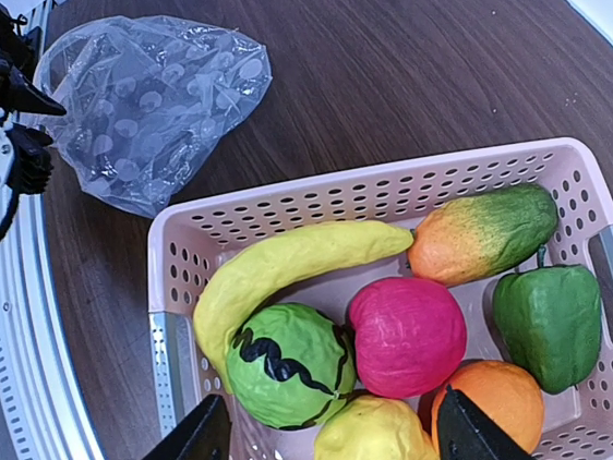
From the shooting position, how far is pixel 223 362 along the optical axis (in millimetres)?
219

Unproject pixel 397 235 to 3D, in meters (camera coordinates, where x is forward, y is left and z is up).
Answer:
(0.225, -0.056, -0.004)

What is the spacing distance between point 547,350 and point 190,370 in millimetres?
215

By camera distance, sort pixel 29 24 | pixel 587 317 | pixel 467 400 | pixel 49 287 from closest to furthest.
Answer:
pixel 467 400 → pixel 587 317 → pixel 49 287 → pixel 29 24

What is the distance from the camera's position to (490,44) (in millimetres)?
327

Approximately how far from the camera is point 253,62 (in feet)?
1.10

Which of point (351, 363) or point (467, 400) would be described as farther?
point (351, 363)

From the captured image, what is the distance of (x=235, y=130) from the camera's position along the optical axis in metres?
0.33

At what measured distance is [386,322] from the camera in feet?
0.63

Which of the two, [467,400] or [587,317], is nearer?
[467,400]

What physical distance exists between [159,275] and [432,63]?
0.31 metres

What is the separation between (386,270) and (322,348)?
9.7 centimetres

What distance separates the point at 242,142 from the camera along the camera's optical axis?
0.33 m

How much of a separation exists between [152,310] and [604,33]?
0.57 m

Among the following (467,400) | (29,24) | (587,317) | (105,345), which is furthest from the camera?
(29,24)

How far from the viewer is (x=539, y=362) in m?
0.19

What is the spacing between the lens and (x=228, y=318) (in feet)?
0.69

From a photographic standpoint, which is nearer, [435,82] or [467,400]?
[467,400]

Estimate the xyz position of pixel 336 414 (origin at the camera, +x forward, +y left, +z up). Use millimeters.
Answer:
(203, -17, -111)

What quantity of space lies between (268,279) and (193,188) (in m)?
0.15

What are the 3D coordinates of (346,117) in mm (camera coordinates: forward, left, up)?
(320, -35, 101)

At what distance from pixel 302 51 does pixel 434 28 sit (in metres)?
0.15

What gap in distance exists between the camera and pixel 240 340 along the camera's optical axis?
0.676ft
